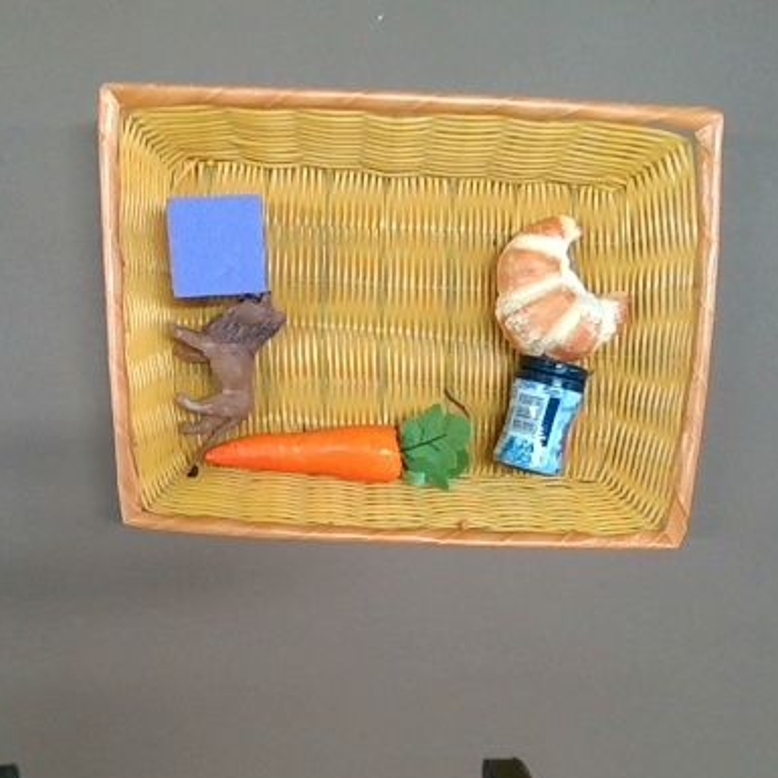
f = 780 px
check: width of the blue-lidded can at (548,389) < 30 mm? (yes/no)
No

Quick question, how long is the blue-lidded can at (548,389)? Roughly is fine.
78 mm

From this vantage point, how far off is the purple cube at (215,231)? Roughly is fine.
493 mm

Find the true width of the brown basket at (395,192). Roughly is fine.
395 mm

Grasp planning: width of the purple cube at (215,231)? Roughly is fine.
59 mm

